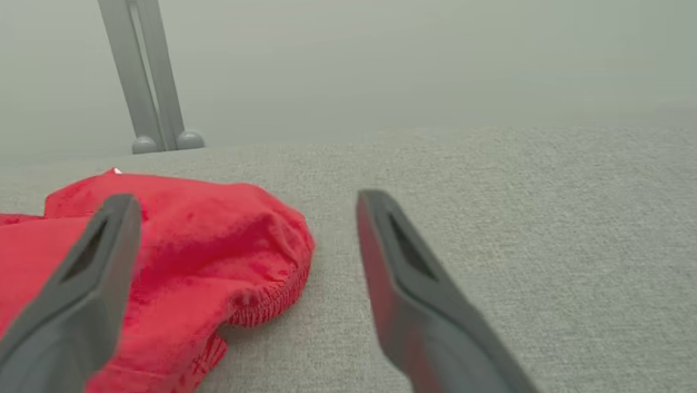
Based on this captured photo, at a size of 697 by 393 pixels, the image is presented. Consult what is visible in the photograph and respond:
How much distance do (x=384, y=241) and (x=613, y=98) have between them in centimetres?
80.7

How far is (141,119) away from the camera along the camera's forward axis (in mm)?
756

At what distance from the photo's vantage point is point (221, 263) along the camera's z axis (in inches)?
10.05

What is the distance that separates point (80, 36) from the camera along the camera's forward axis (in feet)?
2.225

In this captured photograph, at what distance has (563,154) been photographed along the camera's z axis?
42.4cm

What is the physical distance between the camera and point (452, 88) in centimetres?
78.2

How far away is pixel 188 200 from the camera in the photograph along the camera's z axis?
0.833 feet

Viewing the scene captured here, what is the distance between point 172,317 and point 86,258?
0.145 m

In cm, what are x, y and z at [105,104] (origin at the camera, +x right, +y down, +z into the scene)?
(-34.4, -13.1, 73.4)

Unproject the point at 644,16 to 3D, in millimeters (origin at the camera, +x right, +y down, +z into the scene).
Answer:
(363, -227, 760)

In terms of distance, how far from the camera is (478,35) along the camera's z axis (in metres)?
0.746

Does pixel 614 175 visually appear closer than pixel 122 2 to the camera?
Yes

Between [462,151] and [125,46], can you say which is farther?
[125,46]

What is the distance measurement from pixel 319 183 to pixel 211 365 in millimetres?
177

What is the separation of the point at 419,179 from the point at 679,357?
0.175 meters

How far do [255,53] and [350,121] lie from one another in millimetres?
166

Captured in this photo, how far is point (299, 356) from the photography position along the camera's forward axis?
0.265 m

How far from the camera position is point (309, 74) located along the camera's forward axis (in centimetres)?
74.6

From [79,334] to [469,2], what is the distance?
724mm

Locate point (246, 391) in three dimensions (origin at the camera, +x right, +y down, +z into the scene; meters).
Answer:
(-0.046, 0.087, 0.248)

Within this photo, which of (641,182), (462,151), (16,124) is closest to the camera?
(641,182)

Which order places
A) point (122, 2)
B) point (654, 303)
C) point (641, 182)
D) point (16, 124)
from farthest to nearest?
point (16, 124) → point (122, 2) → point (641, 182) → point (654, 303)
